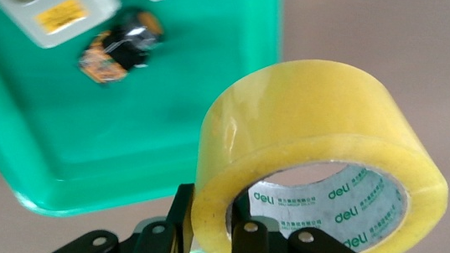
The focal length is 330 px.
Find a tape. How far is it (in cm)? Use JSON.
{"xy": [293, 114], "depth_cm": 12.2}
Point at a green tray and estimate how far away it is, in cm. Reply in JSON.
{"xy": [77, 147], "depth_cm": 33.3}
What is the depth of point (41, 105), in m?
0.299
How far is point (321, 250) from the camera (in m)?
0.102
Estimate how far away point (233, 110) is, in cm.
14.1
